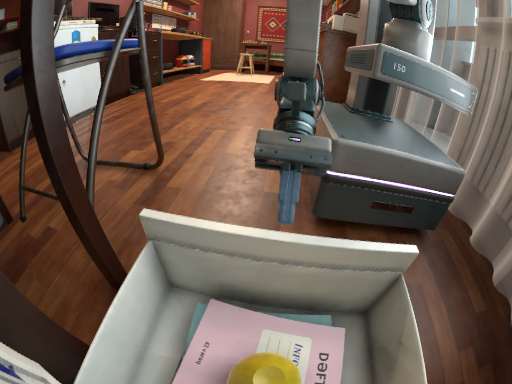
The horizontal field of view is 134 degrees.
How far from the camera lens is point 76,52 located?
0.289m

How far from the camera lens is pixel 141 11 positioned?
37.8 centimetres

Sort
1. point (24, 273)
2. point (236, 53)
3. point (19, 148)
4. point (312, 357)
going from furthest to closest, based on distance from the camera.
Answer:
1. point (236, 53)
2. point (19, 148)
3. point (24, 273)
4. point (312, 357)

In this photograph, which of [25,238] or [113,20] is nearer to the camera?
[25,238]

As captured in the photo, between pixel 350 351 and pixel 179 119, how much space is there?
4.603ft

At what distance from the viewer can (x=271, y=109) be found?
1.601 meters

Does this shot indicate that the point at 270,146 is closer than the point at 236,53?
Yes

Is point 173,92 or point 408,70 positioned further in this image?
point 173,92

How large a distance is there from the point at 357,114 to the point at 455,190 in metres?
0.420

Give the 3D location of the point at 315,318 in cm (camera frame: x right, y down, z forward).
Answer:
(8.9, 18.9, 28.2)

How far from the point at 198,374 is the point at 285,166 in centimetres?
30.5

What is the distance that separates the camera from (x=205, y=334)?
0.246m

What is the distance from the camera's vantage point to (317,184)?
0.541 metres

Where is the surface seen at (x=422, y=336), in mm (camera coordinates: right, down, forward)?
(355, 308, 298)

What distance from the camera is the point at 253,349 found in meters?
0.235

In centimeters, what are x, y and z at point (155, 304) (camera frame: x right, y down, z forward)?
(-16.3, 18.3, 29.8)

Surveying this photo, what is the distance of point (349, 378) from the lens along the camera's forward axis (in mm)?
227

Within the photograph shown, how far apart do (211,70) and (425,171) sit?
572.2 centimetres

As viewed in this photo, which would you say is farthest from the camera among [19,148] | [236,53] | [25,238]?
[236,53]

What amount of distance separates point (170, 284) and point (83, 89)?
6.418 ft

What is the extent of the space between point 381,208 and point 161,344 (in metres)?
0.570

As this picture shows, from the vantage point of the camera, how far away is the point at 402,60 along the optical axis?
36.2 centimetres

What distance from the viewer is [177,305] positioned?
1.061ft
